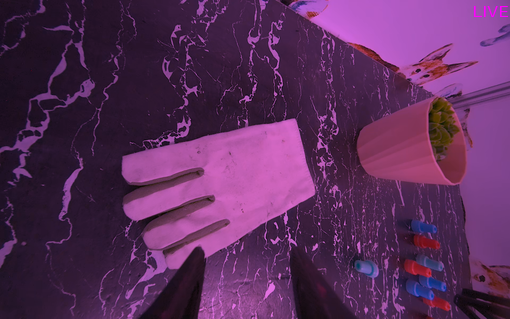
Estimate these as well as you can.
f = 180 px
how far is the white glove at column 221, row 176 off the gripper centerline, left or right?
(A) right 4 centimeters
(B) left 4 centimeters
B
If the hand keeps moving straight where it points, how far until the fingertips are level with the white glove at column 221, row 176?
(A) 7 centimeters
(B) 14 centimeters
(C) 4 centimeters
B
